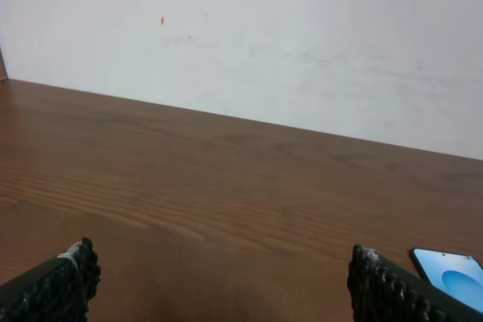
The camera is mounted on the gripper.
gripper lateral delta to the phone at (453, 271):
9.9 inches to the right
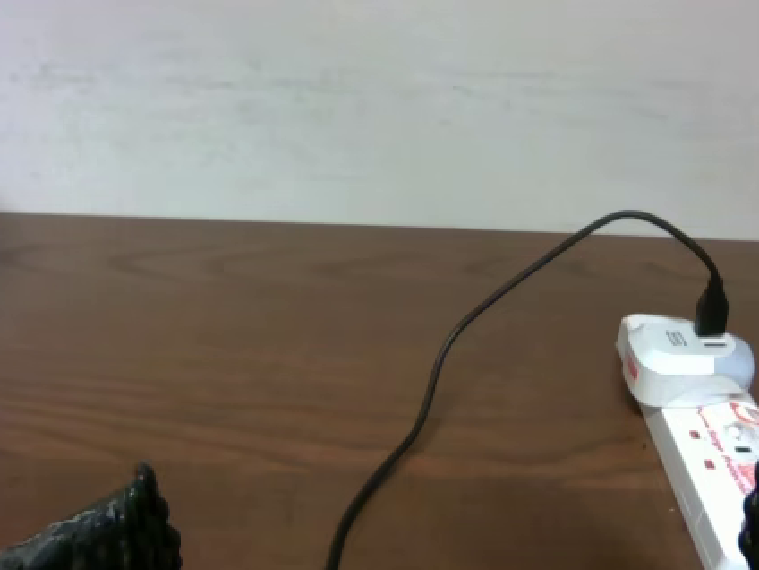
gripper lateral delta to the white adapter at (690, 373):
5.3 inches to the right
